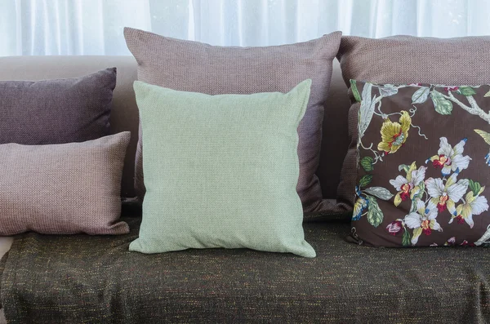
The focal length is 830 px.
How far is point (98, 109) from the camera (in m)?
2.337
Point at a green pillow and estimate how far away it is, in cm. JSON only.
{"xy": [220, 170], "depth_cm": 201.2}
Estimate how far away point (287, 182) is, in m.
2.050
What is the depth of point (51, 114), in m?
2.282
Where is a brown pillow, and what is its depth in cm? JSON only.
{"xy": [245, 80], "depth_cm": 224.7}
